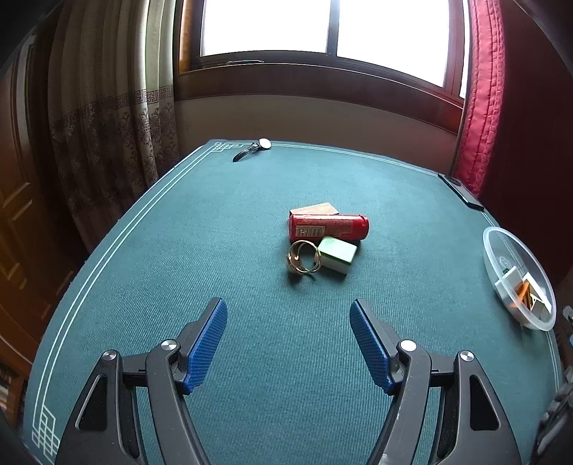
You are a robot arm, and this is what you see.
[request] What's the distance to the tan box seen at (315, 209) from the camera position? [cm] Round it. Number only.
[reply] 29
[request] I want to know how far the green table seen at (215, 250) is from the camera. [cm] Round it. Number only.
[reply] 24
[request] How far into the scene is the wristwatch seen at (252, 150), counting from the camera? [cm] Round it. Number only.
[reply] 45
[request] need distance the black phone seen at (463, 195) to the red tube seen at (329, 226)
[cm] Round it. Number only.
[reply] 45
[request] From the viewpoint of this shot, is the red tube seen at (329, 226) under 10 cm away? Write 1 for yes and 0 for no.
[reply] 0
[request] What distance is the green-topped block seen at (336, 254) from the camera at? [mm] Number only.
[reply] 219
